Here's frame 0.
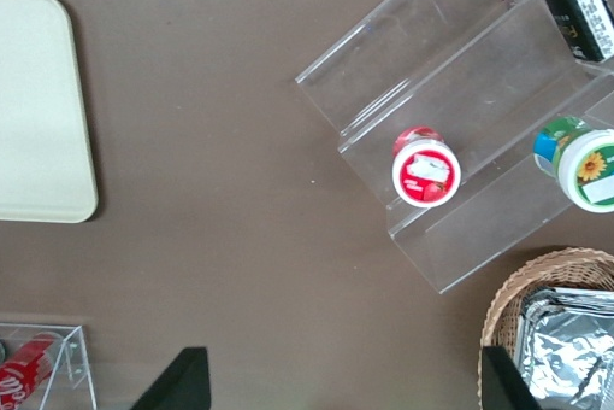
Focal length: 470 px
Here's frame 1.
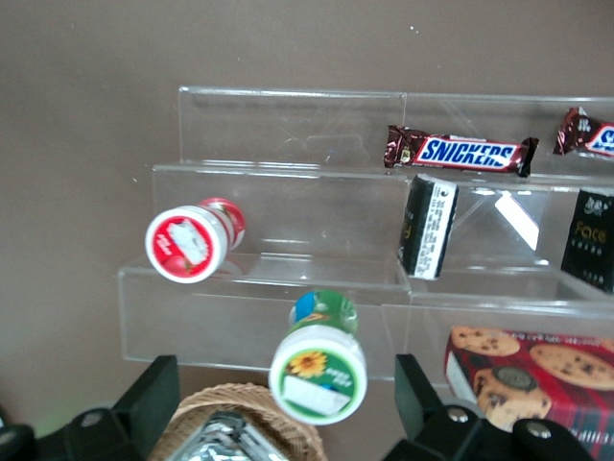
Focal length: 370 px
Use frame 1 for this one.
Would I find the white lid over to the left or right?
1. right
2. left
2. left
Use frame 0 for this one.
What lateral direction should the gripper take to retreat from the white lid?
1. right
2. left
2. left
